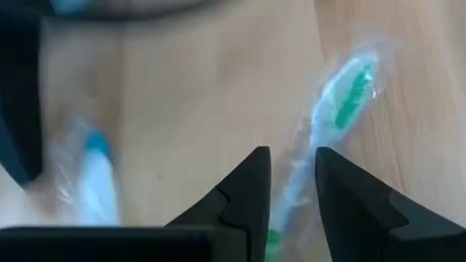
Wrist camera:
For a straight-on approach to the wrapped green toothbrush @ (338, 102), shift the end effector 1.7 centimeters right and 1.4 centimeters up.
